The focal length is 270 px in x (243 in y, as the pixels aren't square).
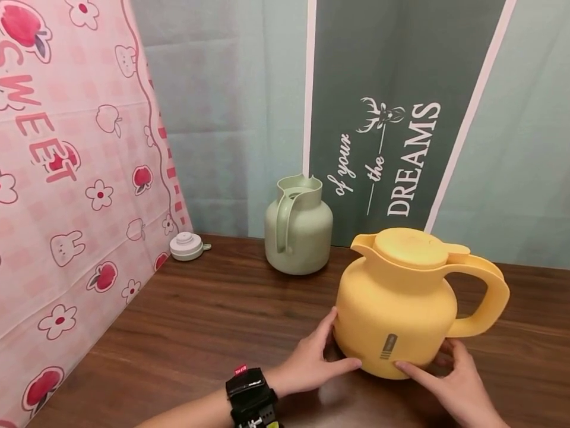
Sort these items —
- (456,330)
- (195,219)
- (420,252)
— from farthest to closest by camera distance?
(195,219), (456,330), (420,252)

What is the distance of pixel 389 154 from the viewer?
0.642 metres

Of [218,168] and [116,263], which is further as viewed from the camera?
[218,168]

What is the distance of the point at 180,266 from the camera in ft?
2.323

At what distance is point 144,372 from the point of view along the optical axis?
0.449 metres

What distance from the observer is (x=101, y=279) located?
507 mm

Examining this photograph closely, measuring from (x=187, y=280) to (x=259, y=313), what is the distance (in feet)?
0.705

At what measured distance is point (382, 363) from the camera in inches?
16.62

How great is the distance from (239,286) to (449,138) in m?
0.573

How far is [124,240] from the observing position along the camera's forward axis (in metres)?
0.560

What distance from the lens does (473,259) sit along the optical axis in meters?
0.382

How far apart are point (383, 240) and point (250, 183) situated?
41.3 cm

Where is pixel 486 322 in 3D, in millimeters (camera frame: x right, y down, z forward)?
(275, 166, 415)

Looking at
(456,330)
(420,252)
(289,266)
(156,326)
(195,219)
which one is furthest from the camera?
(195,219)

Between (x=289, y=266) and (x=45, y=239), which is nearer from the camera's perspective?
(x=45, y=239)

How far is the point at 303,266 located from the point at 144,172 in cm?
43.8

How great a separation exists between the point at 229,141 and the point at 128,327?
0.507 m

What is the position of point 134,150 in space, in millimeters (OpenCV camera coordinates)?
(-325, -153, 555)

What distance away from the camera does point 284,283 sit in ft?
2.118

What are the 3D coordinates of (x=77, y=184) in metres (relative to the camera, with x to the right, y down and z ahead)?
(-0.362, -0.057, 0.436)

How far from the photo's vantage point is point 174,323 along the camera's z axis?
0.542 metres

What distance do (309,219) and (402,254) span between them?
9.81 inches

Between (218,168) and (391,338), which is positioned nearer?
(391,338)
